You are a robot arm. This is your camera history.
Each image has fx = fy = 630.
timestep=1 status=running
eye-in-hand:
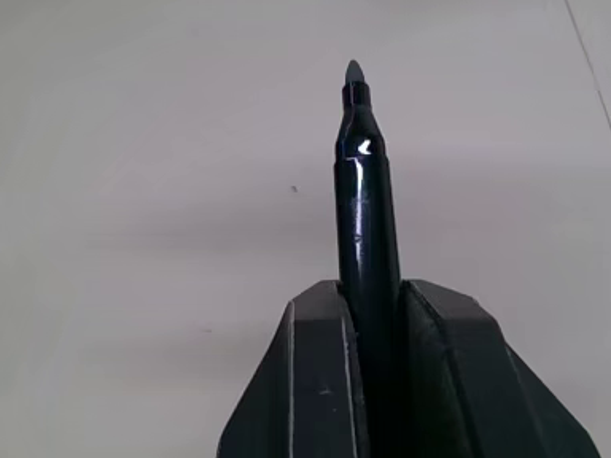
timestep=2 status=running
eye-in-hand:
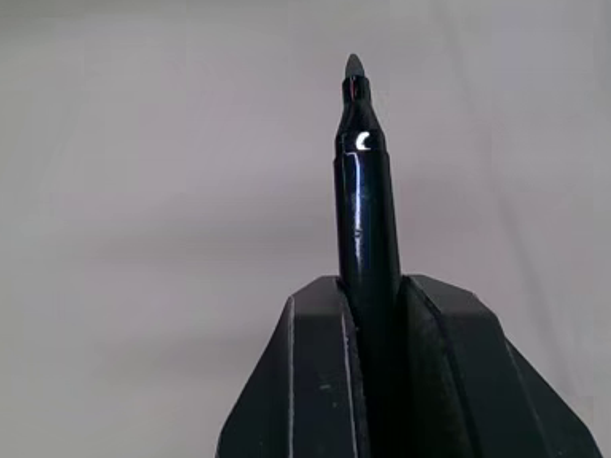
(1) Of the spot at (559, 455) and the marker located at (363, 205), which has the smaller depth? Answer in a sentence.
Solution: Checking the spot at (559, 455) against the marker located at (363, 205), the one with less depth is the spot at (559, 455).
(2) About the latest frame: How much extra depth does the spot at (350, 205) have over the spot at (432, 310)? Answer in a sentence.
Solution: Measured from the camera, the spot at (350, 205) sits behind the spot at (432, 310) by 2.1 centimeters.
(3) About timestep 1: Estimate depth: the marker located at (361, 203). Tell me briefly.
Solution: The depth of the marker located at (361, 203) is 9.6 centimeters.
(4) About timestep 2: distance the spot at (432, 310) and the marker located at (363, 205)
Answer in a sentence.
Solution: The spot at (432, 310) and the marker located at (363, 205) sit about 2.5 centimeters from each other.
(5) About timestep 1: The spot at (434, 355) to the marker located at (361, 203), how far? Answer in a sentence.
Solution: From the spot at (434, 355) to the marker located at (361, 203) it is 3.2 centimeters.
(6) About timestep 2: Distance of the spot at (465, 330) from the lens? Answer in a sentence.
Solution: In camera coordinates, the spot at (465, 330) has a depth of 7.2 centimeters.
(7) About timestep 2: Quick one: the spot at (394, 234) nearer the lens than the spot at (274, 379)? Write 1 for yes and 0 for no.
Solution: 0
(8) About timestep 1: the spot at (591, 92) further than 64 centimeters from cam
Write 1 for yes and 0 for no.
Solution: 0
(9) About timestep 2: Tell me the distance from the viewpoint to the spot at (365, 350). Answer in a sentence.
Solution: Seen from the camera, the spot at (365, 350) lies at a depth of 8.5 centimeters.
